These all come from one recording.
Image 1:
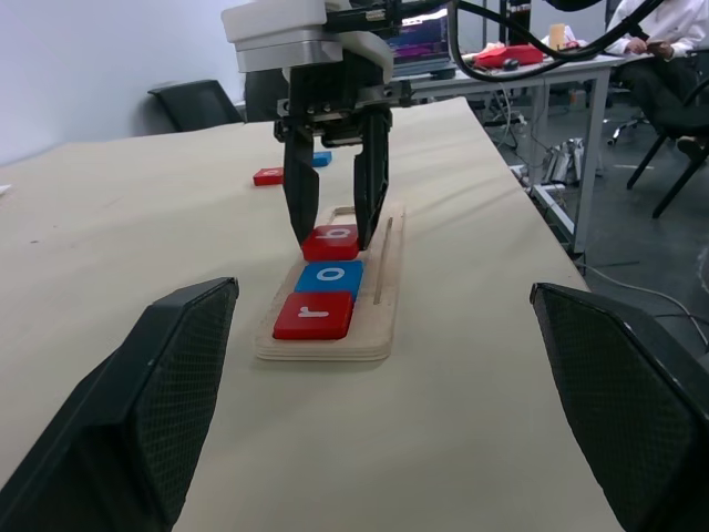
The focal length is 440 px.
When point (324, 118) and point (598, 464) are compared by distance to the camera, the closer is point (598, 464).
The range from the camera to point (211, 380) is 8.4 cm.
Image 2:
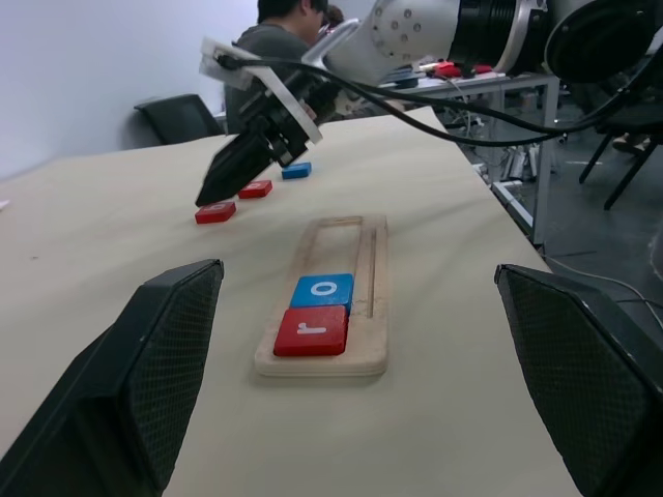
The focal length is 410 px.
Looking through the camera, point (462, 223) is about 28.7 cm away.
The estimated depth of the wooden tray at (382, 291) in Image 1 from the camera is 20.7 cm.
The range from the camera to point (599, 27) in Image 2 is 23.6 cm.
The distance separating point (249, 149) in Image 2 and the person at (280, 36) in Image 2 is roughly 76.7 cm.
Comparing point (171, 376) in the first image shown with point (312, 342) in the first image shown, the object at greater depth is point (312, 342) in the first image shown.
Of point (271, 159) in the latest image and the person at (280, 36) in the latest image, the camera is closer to point (271, 159) in the latest image.
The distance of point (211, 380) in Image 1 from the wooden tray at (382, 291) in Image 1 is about 12.9 cm.
